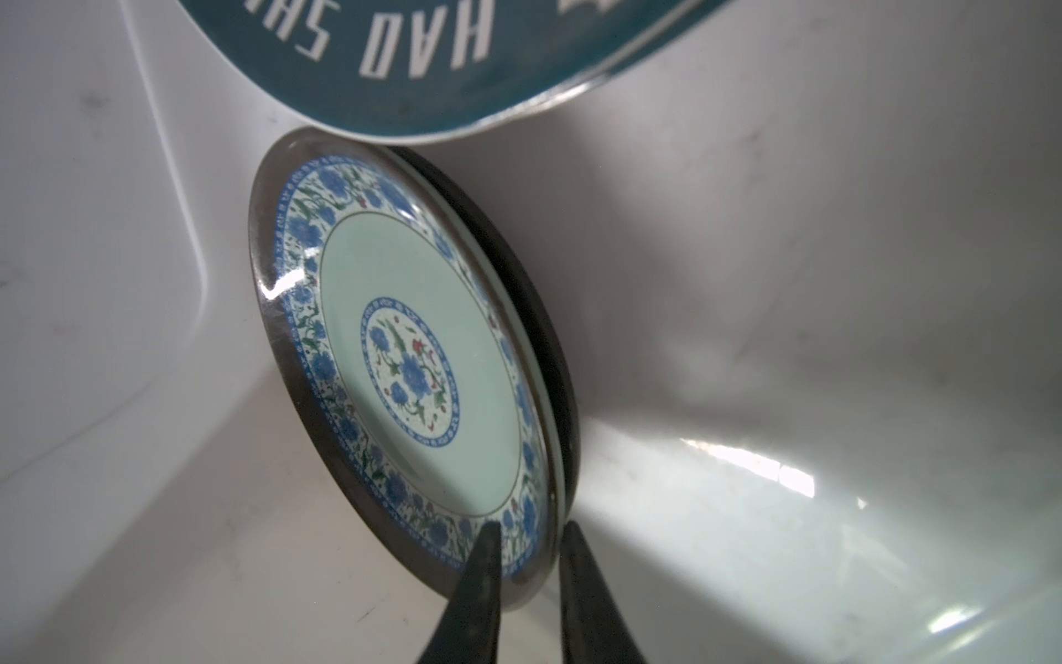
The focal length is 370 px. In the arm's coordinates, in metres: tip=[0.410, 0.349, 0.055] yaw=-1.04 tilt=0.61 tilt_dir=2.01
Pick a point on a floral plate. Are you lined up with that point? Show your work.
Floral plate: pixel (402, 368)
Going straight down, the gripper lands at: (541, 517)
Error right in the picture: about -0.068 m
Error up in the picture: about 0.015 m
Picture right, in the arm's axes = (cos(yaw), sin(yaw)) = (cos(-1.04), sin(-1.04)) = (0.506, -0.862)
Picture up, in the arm's axes = (-sin(yaw), cos(yaw)) = (0.862, 0.506)
Move = error right * picture right + error up * picture up = -0.068 * (0.506, -0.862) + 0.015 * (0.862, 0.506) = (-0.021, 0.066) m
New position = tip + move = (0.410, 0.349) + (-0.021, 0.066) = (0.389, 0.415) m
Length of the move = sqrt((-0.021)^2 + 0.066^2) = 0.069 m
Lined up (within 0.02 m)? 0.069 >= 0.02, so no
